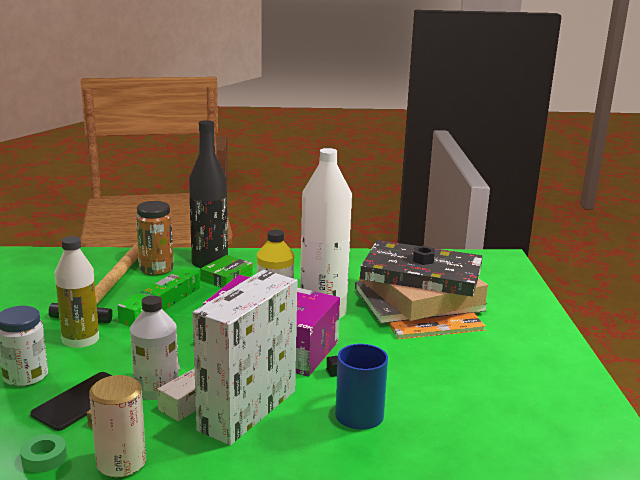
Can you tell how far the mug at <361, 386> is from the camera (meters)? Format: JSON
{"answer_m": 1.16}
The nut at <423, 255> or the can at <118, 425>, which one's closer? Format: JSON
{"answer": "can"}
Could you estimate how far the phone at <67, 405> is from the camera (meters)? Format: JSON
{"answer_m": 1.21}
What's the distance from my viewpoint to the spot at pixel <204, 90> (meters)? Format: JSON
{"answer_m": 2.59}
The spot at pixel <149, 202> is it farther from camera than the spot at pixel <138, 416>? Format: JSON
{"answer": true}
